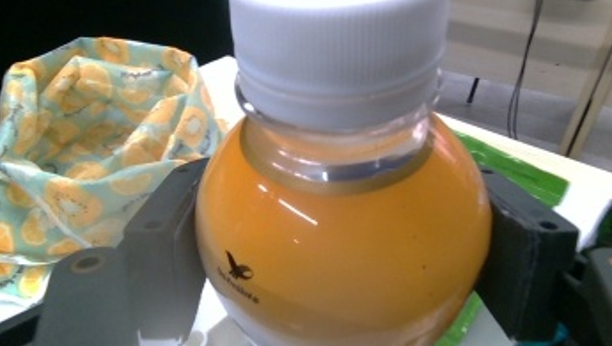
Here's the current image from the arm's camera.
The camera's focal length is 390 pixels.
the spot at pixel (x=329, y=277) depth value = 6.4 cm
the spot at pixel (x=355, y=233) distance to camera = 6.3 cm
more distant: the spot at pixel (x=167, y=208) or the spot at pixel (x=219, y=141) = The spot at pixel (x=219, y=141)
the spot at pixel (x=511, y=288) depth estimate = 7.7 cm
